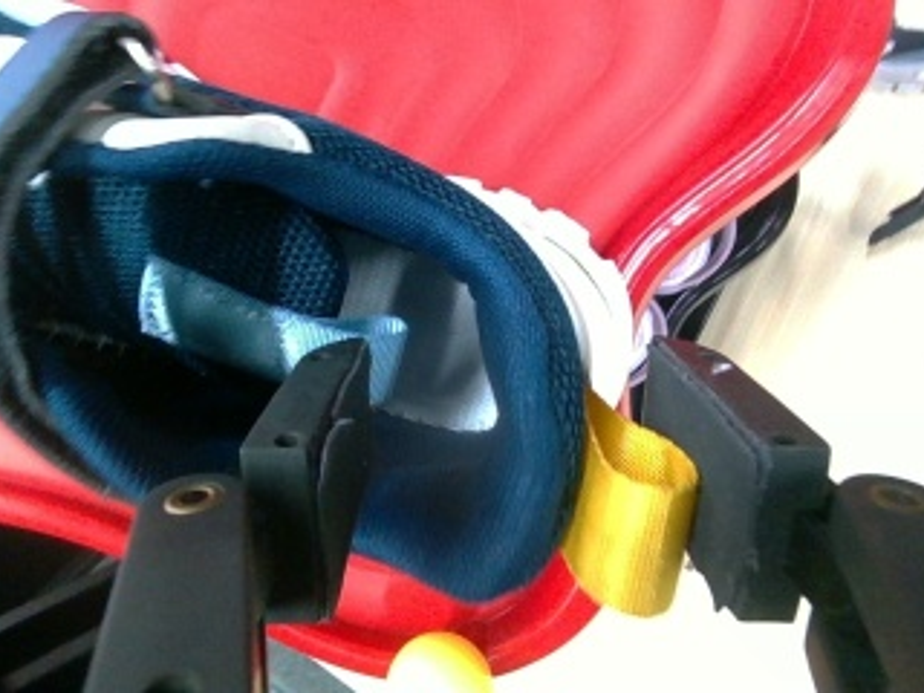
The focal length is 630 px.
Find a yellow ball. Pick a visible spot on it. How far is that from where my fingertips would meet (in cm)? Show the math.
Where the fingertips would meet: pixel (501, 388), depth ≈ 11.4 cm
Yellow ball: pixel (440, 665), depth ≈ 17.6 cm
Ahead = object depth − fingertip depth = 17.6 − 11.4 = 6.2 cm
Right of the fingertips ≈ -1.2 cm
Down from the fingertips ≈ 8.2 cm
Straight-line distance = √(ahead² + right² + down²) = √(6.2² + (-1.2)² + 8.2²) = 10.3 cm
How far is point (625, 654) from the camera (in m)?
0.493
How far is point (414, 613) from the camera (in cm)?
20.3
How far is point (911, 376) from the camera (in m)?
0.420
